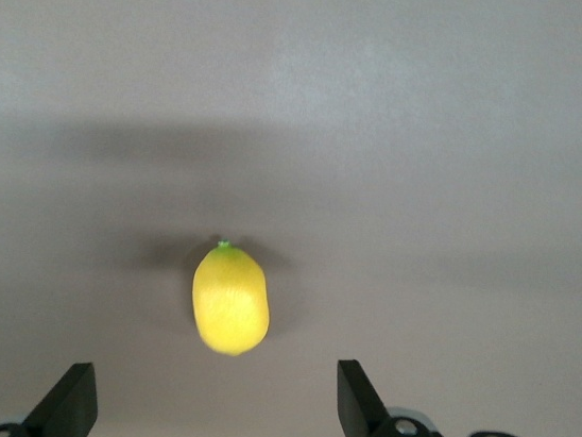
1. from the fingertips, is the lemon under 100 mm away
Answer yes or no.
No
